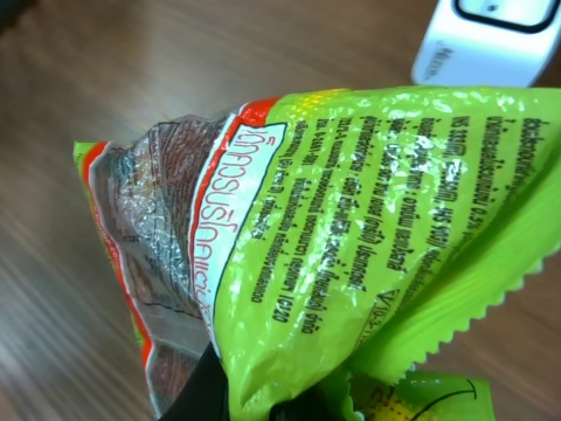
(1) Which is more close to camera, the spot at column 404, row 204 or the spot at column 78, row 116?
[a] the spot at column 78, row 116
[b] the spot at column 404, row 204
Solution: [b]
(2) So how far away from us is the spot at column 41, row 36 in this picture?
[a] 0.190 meters
[b] 0.882 meters
[c] 0.409 meters
[d] 1.900 meters
Solution: [c]
(3) Depth check: which is nearer the camera, the spot at column 313, row 264 or the spot at column 262, row 85?
[a] the spot at column 313, row 264
[b] the spot at column 262, row 85
Solution: [a]
(4) the depth at the spot at column 34, row 332?
[a] 0.300 meters
[b] 0.165 meters
[c] 0.091 meters
Solution: [a]
(5) Where along the depth axis is the spot at column 365, row 74, counting from the camera?
[a] 0.121 meters
[b] 0.638 meters
[c] 0.366 meters
[d] 0.210 meters
Solution: [c]
(6) How far are the spot at column 365, row 74 and the spot at column 41, row 36 from each other?
[a] 0.362 meters
[b] 0.198 meters
Solution: [a]
